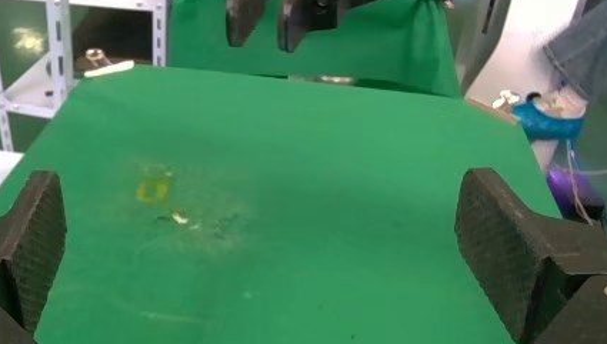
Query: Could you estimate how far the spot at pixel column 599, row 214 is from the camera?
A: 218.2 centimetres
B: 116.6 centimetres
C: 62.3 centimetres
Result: A
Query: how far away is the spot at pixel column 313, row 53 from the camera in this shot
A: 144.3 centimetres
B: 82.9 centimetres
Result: A
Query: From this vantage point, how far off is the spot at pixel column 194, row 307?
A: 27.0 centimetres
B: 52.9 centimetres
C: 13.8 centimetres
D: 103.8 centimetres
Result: B
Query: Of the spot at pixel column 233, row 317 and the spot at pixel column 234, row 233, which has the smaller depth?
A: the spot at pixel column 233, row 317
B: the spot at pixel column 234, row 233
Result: A
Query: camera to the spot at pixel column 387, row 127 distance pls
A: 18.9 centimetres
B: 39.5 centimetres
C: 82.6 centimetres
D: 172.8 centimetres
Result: C
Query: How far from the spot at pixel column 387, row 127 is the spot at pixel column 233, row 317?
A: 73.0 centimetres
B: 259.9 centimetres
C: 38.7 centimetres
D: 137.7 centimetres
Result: C
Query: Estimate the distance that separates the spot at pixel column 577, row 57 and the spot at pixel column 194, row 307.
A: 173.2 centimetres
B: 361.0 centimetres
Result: A
